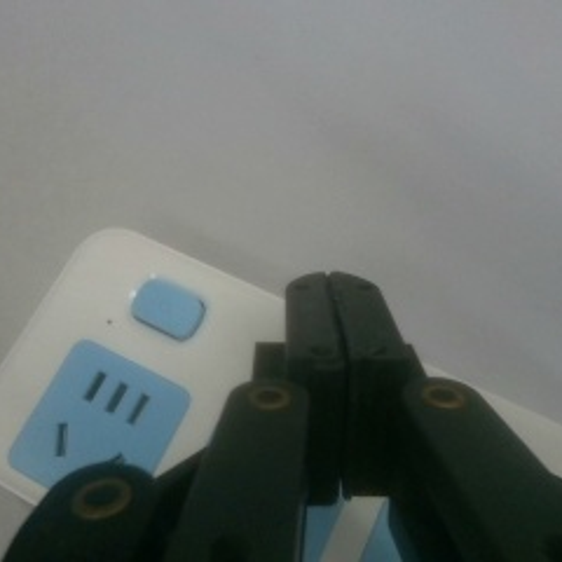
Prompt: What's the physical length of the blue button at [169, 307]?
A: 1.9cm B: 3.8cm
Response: A

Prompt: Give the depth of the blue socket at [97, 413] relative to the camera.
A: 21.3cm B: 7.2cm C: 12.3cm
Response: C

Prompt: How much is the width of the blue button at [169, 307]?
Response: 1.3cm.

